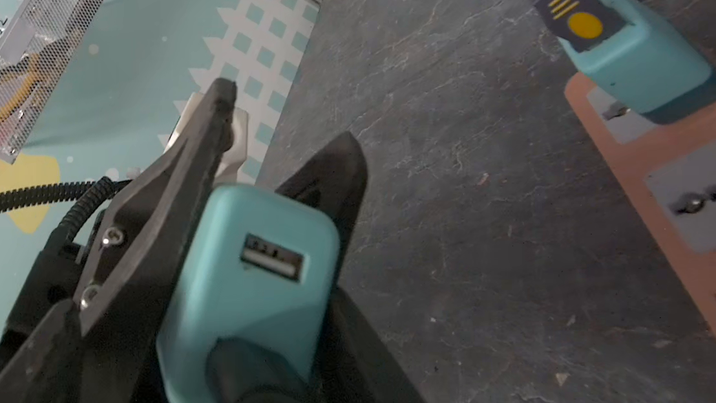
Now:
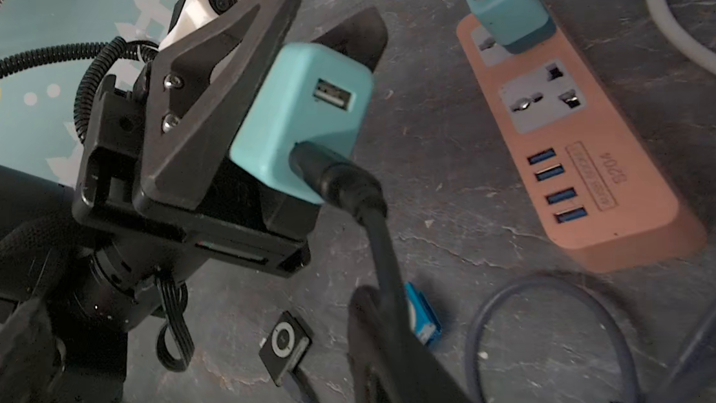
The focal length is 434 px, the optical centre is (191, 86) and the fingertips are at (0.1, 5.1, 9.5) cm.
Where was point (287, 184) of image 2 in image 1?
out of view
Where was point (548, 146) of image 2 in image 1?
out of view
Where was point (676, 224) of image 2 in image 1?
out of view
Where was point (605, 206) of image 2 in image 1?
out of view
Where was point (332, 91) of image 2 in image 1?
[274, 252]
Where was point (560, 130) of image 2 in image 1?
out of view
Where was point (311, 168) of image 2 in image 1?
[227, 390]
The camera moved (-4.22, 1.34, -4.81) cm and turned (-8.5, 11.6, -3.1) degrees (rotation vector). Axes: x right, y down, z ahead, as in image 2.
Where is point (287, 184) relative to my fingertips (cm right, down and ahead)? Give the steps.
Match in image 1: out of view, so can't triangulate
Depth ≈ 12.2 cm
Right of the camera ≈ 2.7 cm
Down from the camera ≈ 2.6 cm
Offset = (right, down, depth) - fingertips = (2.7, 2.6, 12.2) - (0.1, 5.1, 9.5) = (2.6, -2.5, 2.7) cm
Between the fingers? no
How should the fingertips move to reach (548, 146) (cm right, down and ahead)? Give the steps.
Match in image 1: out of view, so can't triangulate
Depth ≈ 22.7 cm
Right of the camera ≈ 18.7 cm
Down from the camera ≈ 2.9 cm
Offset = (right, down, depth) - fingertips = (18.7, 2.9, 22.7) - (0.1, 5.1, 9.5) = (18.6, -2.2, 13.2) cm
Between the fingers? no
